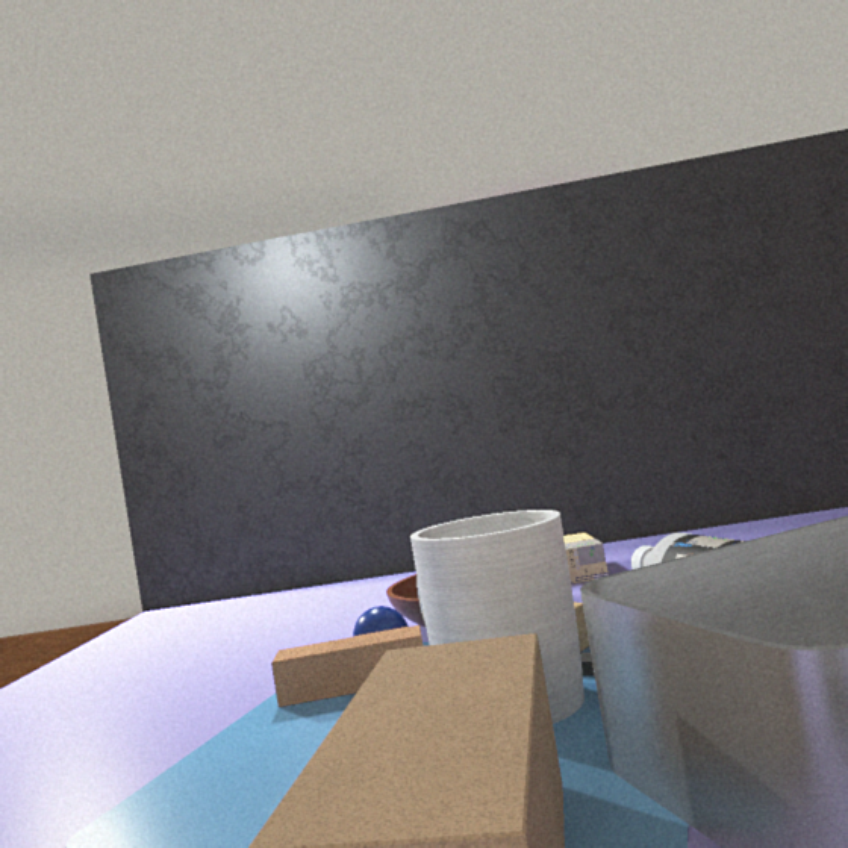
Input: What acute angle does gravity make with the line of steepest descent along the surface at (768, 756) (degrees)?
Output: 0
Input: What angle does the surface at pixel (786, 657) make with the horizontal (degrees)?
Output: 89
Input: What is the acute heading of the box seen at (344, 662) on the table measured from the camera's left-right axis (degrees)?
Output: 3
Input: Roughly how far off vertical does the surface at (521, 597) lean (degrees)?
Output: 1
